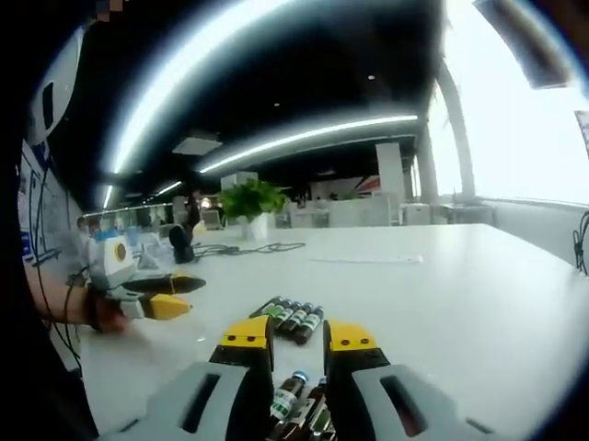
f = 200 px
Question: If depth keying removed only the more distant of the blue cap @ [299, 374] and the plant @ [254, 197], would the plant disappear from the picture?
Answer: yes

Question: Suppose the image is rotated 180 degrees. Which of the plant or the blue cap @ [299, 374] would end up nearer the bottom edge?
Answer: the plant

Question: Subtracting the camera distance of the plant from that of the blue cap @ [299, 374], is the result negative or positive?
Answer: negative

